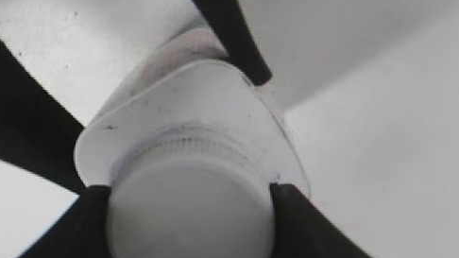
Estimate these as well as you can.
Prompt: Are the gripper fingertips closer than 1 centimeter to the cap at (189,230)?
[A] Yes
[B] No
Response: [B]

